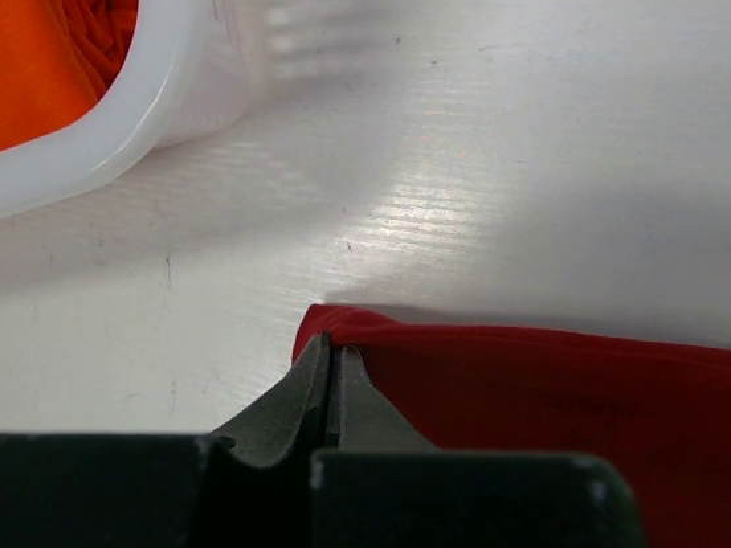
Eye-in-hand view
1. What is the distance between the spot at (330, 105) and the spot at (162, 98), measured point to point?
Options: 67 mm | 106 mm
106 mm
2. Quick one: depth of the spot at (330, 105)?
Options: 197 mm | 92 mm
197 mm
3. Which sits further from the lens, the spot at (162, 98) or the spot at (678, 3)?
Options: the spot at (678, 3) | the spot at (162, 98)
the spot at (678, 3)
